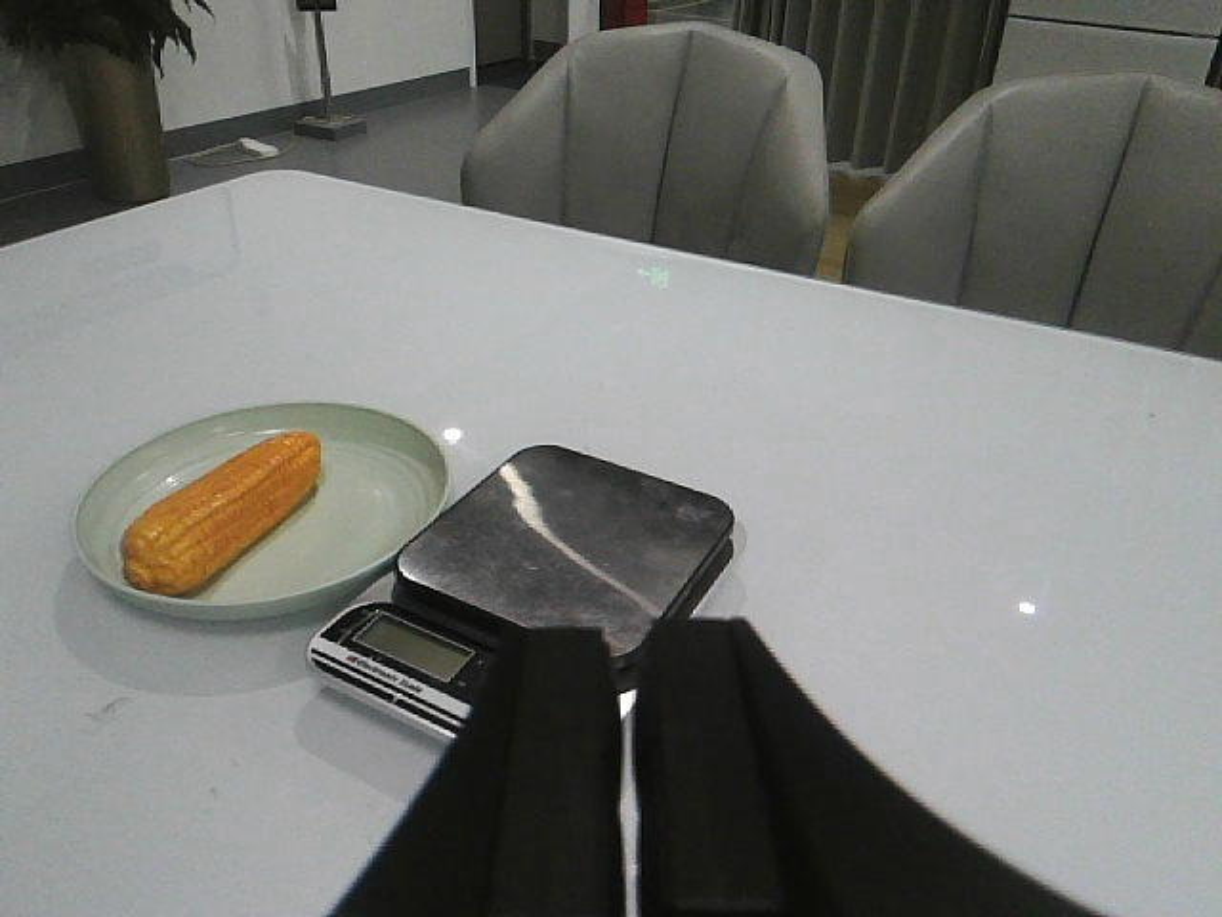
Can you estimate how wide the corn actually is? ~0.045m
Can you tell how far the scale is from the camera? ~0.476m
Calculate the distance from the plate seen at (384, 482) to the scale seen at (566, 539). ~0.149m
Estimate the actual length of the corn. ~0.120m
